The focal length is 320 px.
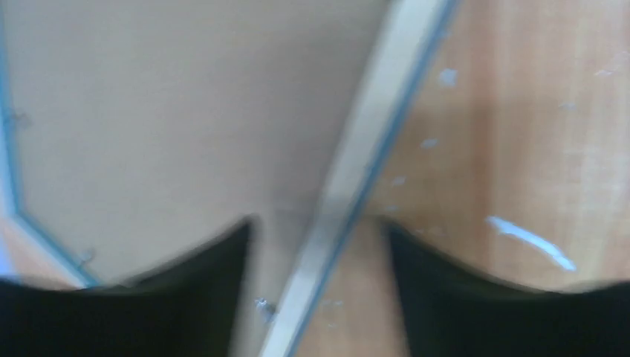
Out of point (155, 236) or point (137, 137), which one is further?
point (155, 236)

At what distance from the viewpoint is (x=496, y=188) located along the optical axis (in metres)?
0.127

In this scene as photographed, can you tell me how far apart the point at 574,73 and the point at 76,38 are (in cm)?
27.3

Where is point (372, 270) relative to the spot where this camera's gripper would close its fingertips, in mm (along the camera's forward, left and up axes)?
(14, -27, -27)

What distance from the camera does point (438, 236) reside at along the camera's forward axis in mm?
143

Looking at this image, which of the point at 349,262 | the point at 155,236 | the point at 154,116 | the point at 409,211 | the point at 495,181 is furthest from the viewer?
the point at 155,236

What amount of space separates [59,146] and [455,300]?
1.019 feet

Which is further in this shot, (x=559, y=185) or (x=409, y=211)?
(x=409, y=211)

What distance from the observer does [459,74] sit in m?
0.122

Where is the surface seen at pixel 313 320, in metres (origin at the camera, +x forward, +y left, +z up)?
(0.192, 0.005, -0.083)

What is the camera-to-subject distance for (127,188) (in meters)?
0.230

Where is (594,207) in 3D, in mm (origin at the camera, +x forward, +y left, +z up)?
(114, -98, -9)

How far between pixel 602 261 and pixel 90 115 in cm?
30.0

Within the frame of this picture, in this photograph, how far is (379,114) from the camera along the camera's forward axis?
0.138 meters

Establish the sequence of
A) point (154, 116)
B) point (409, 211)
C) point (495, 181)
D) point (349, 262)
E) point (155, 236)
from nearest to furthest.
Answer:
point (495, 181) < point (409, 211) < point (349, 262) < point (154, 116) < point (155, 236)

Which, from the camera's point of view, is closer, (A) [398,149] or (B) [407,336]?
(B) [407,336]

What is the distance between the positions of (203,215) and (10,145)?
0.251 meters

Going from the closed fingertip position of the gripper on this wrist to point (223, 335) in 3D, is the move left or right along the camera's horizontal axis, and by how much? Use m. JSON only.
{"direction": "left", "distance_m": 0.031}

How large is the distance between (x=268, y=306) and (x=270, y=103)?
0.400ft

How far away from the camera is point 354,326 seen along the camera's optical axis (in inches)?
7.07

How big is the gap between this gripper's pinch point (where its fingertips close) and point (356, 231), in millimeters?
23

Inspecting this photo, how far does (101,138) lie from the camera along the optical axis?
22.8 centimetres

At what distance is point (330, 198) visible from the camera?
6.43 inches

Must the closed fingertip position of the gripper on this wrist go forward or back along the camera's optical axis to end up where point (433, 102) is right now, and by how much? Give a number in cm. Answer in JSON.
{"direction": "back", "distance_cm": 2.0}

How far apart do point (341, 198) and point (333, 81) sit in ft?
0.184

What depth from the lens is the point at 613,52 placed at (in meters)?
0.100

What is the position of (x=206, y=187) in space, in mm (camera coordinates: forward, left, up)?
(193, 69, -4)
